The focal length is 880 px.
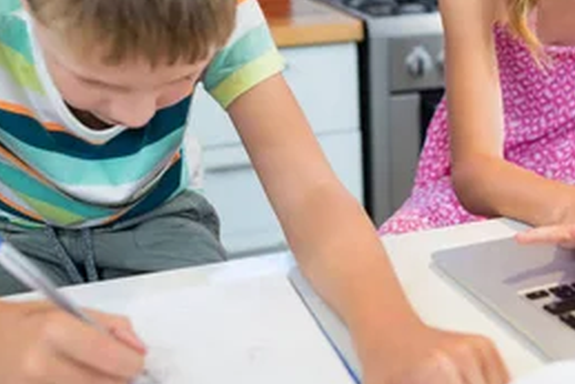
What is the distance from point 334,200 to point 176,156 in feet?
0.99

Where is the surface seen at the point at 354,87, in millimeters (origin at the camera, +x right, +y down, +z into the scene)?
(141, -221, 1846)

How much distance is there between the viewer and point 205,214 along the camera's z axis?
1.06m

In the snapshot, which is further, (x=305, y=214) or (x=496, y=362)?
(x=305, y=214)

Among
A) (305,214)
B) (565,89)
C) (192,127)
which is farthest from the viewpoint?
(192,127)

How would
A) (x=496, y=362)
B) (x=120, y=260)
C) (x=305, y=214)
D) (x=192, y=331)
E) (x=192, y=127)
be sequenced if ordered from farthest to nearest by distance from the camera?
(x=192, y=127) → (x=120, y=260) → (x=305, y=214) → (x=192, y=331) → (x=496, y=362)

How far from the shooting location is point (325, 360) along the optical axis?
2.04 feet

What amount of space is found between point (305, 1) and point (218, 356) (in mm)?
1592

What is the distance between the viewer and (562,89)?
1.22 metres

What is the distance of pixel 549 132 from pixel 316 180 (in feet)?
1.83

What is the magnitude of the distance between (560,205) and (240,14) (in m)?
0.36

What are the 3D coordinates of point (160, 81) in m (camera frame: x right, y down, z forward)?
(-0.09, -0.08, 0.67)

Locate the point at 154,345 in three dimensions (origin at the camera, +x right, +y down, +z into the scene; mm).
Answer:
(-93, 107, 651)

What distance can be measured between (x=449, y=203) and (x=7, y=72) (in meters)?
0.59

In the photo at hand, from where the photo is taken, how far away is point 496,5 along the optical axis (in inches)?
44.0

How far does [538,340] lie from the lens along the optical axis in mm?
601

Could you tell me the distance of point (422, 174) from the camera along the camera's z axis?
1.29 m

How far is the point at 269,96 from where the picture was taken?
87 centimetres

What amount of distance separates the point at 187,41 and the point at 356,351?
247mm

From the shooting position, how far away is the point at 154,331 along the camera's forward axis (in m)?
0.67

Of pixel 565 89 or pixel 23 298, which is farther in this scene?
pixel 565 89

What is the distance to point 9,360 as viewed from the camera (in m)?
0.58

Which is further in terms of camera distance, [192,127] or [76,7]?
[192,127]
